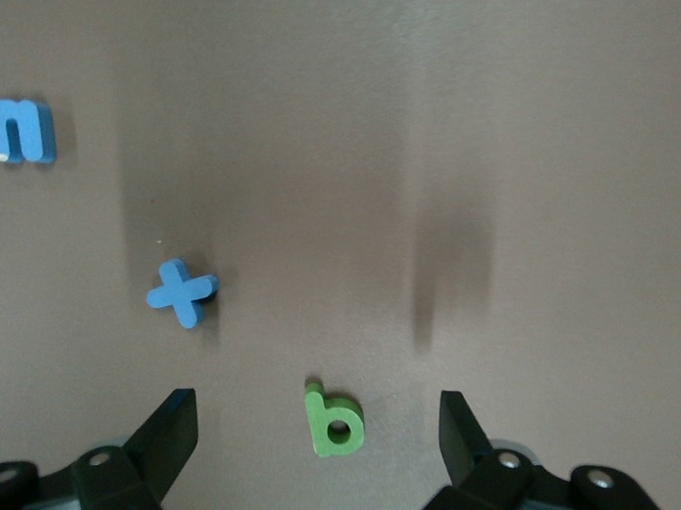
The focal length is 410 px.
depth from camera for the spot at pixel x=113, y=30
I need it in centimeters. 16.5
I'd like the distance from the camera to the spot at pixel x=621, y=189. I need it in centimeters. 16.7
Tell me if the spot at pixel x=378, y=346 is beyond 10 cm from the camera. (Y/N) Y
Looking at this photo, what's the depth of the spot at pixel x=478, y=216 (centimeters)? 17.1
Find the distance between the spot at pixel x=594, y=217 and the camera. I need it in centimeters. 16.9
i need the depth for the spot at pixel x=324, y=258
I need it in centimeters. 17.7
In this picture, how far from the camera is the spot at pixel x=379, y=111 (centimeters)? 16.6
